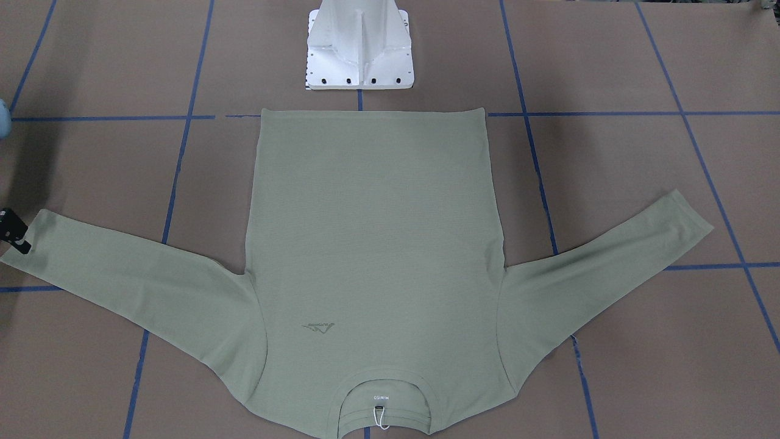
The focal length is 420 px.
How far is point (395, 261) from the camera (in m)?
0.848
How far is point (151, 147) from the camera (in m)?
0.934
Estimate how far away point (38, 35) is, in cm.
105.3
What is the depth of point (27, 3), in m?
1.078
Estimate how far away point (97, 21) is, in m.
1.081
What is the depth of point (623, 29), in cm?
116.6
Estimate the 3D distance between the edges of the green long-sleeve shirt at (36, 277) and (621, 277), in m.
1.144
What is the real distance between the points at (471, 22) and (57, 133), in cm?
104.1
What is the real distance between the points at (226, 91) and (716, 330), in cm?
116.7
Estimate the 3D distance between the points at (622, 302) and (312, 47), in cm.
91.5
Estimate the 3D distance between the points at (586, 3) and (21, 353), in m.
1.544
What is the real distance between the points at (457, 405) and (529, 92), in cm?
75.9
